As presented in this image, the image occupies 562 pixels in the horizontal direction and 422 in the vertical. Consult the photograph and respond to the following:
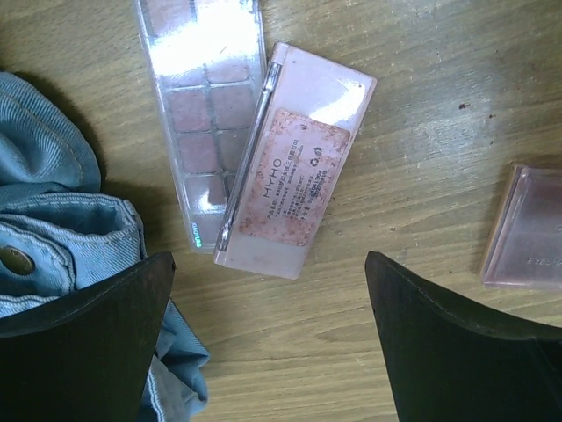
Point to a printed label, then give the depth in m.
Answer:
[294, 171], 0.155 m

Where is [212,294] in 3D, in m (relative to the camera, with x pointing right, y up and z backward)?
(-0.045, -0.050, -0.219)

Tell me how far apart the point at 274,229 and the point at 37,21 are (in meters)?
0.145

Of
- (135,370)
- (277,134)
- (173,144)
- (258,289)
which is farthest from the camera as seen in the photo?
(258,289)

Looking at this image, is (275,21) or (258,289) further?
(258,289)

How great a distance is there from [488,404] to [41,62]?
8.43 inches

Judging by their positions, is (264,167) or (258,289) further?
(258,289)

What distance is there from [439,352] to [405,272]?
3.6 cm

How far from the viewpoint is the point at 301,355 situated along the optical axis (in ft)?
0.775

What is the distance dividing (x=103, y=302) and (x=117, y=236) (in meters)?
0.067

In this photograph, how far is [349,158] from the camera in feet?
0.561

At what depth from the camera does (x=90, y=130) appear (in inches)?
6.97

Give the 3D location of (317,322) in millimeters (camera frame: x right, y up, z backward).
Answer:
(22, -69, -221)

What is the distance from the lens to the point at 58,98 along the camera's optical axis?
17.1 centimetres

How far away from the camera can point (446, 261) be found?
0.192 metres

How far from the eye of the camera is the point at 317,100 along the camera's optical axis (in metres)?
0.143

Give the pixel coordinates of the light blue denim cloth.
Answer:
(53, 219)

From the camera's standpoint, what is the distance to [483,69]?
14.7 cm

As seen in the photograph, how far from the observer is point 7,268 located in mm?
164
